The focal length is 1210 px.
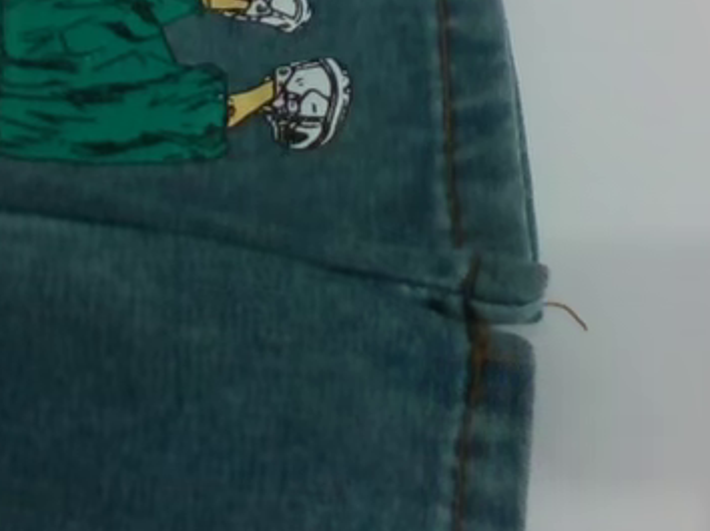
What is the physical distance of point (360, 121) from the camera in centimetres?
27.8

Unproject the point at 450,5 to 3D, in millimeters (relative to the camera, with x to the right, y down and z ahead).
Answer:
(23, -63, 291)

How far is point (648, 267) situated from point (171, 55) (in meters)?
0.119

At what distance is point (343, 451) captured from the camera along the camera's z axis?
0.249 metres

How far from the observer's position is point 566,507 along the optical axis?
254 mm

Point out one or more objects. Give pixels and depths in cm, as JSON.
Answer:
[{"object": "cartoon basketball-player embroidery", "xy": [11, 63], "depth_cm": 27.6}]

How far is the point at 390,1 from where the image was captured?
0.952 feet

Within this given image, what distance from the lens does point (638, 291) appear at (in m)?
0.272

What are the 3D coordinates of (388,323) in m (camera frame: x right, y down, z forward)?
(0.007, 0.012, 0.253)

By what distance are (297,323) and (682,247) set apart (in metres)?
0.091

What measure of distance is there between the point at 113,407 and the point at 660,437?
11.4 cm

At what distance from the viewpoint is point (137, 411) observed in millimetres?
243

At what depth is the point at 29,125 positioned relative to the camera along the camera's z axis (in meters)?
0.270

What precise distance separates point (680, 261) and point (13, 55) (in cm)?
15.9

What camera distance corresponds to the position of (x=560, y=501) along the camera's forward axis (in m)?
0.255
